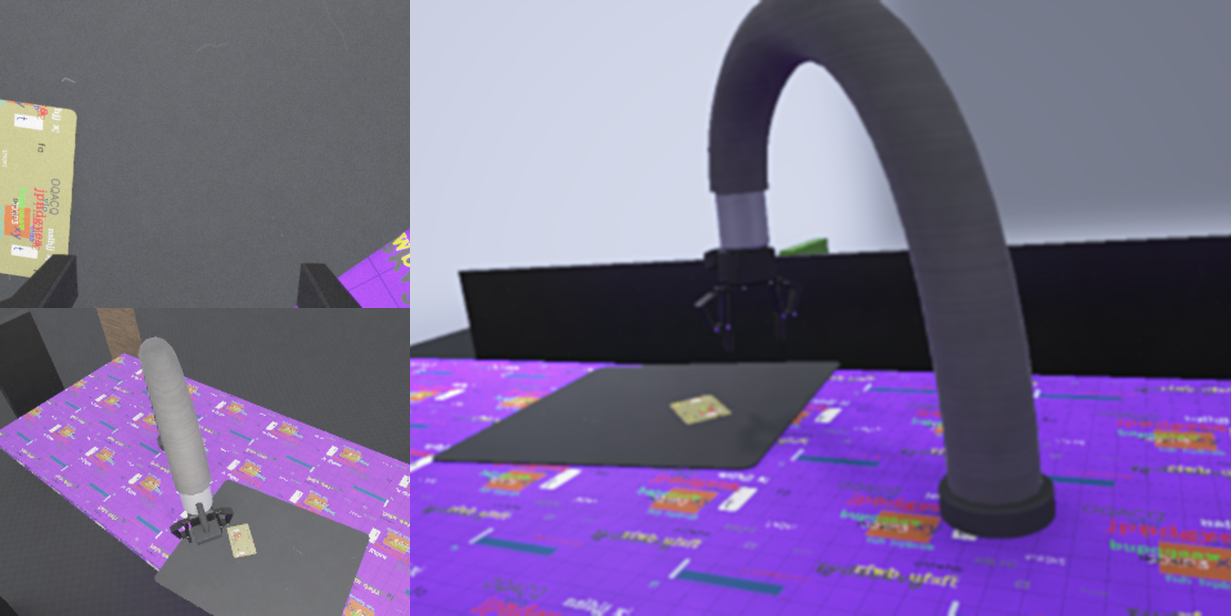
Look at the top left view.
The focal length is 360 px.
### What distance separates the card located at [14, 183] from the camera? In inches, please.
6.4 inches

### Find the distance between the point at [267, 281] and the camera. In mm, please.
174 millimeters

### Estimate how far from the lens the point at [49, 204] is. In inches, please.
6.5 inches

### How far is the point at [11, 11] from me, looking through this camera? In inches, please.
5.7 inches

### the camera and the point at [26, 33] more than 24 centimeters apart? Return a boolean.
false

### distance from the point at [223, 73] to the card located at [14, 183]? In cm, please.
10.8 centimeters

